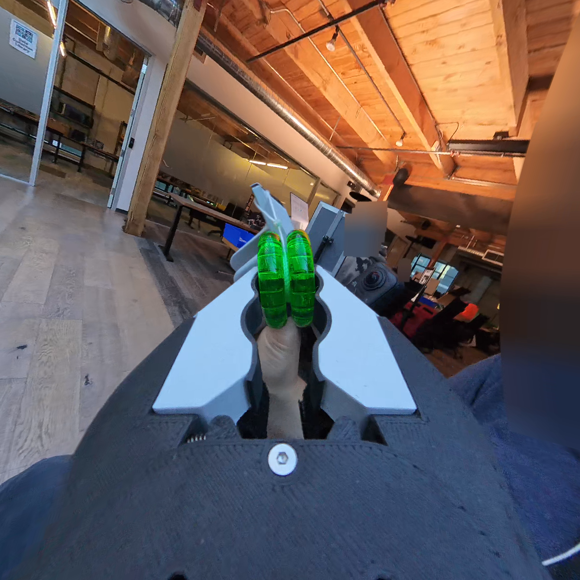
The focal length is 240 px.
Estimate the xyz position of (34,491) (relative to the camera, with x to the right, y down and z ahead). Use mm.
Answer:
(-329, 260, 313)

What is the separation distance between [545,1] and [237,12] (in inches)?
145.71

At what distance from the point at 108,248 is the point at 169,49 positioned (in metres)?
3.400

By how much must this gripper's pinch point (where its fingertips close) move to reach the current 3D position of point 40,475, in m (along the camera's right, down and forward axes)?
(-0.338, 0.266, 0.177)

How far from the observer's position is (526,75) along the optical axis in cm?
257.5

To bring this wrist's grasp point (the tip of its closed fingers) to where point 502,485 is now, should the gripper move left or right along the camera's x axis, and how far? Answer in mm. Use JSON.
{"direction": "right", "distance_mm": 44}

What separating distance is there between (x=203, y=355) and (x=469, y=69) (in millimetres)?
4344

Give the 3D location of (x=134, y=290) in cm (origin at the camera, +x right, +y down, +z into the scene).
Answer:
(-124.2, 0.4, 194.0)

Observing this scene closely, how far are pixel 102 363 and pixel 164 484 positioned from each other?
4.821ft

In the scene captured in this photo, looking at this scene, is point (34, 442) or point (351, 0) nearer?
point (34, 442)

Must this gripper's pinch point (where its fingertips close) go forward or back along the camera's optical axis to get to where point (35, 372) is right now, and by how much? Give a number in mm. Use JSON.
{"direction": "forward", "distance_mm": 842}

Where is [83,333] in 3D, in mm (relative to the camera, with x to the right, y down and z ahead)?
(-1105, 230, 1300)

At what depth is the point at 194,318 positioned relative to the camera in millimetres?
94

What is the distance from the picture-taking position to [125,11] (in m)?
3.220

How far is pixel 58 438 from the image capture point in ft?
2.698

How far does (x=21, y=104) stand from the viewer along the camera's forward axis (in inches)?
122.51

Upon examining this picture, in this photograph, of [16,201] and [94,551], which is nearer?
[94,551]

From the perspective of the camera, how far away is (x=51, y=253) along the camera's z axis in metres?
1.928

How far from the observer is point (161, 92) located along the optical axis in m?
2.843

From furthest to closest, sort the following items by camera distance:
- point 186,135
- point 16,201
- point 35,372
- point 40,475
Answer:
point 186,135 → point 16,201 → point 35,372 → point 40,475

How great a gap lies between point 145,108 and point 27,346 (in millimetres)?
4223

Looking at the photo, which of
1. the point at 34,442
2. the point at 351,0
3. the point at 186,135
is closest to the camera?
the point at 34,442

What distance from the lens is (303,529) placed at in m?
0.041

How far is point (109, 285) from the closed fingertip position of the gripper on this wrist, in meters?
2.170

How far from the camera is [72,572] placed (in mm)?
38

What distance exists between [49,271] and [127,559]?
2331mm

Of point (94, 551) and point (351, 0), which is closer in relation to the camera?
point (94, 551)
